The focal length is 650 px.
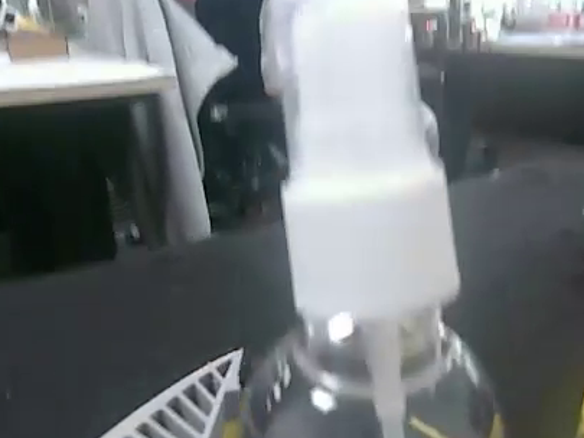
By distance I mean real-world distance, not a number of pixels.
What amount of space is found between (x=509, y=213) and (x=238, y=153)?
1257mm

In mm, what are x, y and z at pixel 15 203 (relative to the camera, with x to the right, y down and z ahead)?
(-627, -34, 1517)

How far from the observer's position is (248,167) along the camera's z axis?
169.9 centimetres

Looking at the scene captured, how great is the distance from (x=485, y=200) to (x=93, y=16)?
137.1 centimetres

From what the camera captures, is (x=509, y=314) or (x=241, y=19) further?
(x=241, y=19)

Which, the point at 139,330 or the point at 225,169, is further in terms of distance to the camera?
the point at 225,169

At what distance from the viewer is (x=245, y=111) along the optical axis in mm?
1651

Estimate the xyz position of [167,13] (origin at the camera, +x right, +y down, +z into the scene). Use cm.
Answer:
(-27.1, -44.9, 146.5)

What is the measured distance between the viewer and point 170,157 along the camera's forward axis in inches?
55.28

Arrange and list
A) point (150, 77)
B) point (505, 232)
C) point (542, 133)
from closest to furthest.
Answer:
point (505, 232), point (150, 77), point (542, 133)

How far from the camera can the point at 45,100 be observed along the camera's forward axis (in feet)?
3.879

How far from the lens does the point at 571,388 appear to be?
26.0 centimetres

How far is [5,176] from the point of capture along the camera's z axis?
4.866 ft

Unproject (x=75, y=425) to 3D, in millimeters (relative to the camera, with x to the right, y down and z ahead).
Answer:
(-82, 78, 249)

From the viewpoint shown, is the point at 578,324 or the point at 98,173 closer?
the point at 578,324

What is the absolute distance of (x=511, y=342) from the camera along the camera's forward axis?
0.975 feet

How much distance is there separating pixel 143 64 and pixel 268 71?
1.108ft

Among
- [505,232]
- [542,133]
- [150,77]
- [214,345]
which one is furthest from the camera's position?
[542,133]

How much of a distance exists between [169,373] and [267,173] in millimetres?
1455

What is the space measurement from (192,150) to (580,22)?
1.453m

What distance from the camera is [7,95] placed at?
1163mm

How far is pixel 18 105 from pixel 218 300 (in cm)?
98.1

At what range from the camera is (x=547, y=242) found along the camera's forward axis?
408mm
